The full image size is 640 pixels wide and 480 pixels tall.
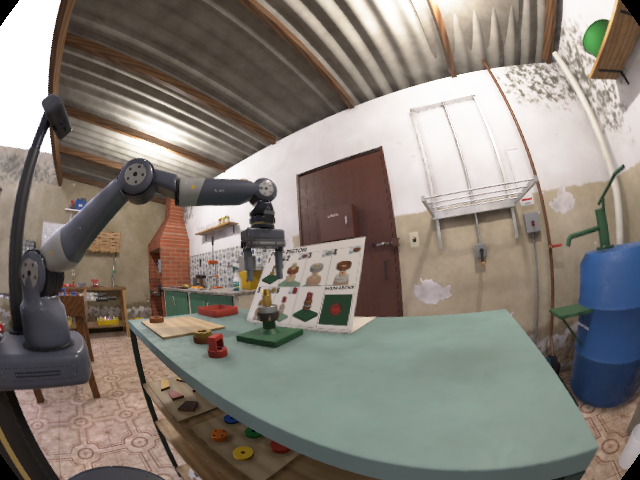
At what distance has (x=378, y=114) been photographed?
6.226 feet

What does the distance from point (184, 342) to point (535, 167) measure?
2.21 m

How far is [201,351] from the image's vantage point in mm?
437

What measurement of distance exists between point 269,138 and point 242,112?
0.47 m

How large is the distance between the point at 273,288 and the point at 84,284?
157.30 inches

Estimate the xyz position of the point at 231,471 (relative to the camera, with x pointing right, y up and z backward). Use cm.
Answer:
(-19.4, -50.7, -29.8)

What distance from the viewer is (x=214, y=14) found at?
0.99 meters

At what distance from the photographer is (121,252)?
333.5 centimetres

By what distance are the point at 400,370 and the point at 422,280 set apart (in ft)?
4.81

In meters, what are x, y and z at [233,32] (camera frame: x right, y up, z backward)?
(-0.669, 1.605, -1.193)

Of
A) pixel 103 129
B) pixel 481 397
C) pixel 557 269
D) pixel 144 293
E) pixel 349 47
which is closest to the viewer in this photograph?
pixel 481 397

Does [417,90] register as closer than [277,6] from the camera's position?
No

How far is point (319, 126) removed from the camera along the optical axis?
89.37 inches

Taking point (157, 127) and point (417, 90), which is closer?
point (417, 90)

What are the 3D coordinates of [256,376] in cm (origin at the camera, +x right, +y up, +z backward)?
(-10.5, -22.6, -32.8)

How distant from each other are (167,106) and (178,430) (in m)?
2.77

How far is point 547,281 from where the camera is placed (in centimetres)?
106.1

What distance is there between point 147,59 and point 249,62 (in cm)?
97.4

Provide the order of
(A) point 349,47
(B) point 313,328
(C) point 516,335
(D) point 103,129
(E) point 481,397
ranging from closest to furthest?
(E) point 481,397, (C) point 516,335, (B) point 313,328, (A) point 349,47, (D) point 103,129

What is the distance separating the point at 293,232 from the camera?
2.35 metres

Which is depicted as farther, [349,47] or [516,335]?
[349,47]

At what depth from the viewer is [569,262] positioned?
95.7 cm

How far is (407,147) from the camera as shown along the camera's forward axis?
68.51 inches
